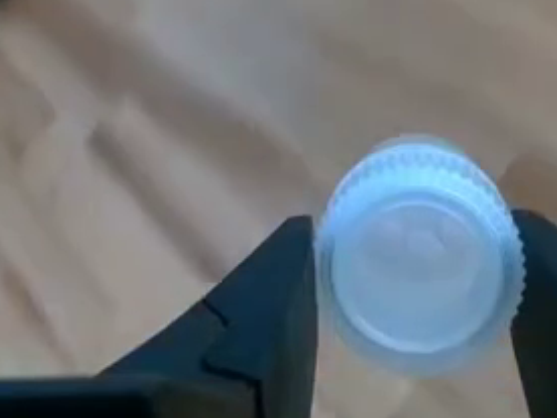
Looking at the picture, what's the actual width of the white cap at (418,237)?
about 0.030 meters

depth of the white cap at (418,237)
about 0.093 meters

